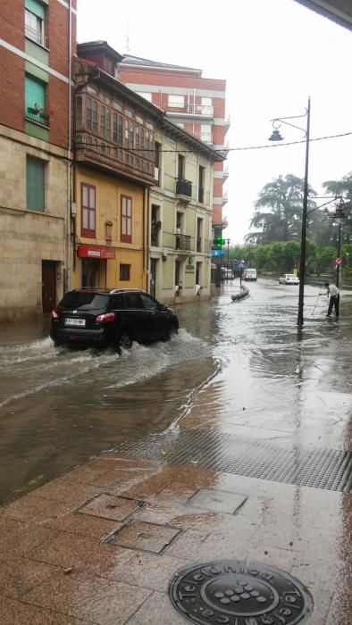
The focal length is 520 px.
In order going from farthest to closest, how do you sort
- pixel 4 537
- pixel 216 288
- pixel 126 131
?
pixel 216 288
pixel 126 131
pixel 4 537

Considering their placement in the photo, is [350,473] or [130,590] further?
[350,473]

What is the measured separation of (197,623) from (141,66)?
181 ft

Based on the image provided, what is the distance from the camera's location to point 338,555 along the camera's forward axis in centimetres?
322

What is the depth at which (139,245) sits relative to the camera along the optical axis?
1093 inches

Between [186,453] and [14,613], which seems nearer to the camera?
[14,613]

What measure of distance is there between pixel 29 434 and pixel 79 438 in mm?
620

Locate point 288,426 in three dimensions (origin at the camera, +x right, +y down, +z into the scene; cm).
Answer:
(135, 137, 626)

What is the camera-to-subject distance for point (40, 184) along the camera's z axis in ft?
66.6

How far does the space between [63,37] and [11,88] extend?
4.30 m

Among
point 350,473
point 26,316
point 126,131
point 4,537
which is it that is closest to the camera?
point 4,537

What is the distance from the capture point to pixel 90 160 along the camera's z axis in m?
21.7

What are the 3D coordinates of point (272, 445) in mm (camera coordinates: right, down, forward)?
(1020, 1410, 5539)

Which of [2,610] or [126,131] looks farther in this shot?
[126,131]

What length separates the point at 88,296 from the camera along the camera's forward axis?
37.9 feet

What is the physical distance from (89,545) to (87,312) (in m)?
8.21

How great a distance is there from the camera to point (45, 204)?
20469mm

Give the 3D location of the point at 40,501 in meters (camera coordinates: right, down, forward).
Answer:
(-1.03, 1.44, 3.96)

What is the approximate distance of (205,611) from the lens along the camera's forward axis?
2.68m

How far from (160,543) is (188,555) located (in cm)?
23

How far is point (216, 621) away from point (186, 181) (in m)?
31.6

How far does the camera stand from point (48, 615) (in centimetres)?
261

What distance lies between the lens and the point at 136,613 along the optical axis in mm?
2627
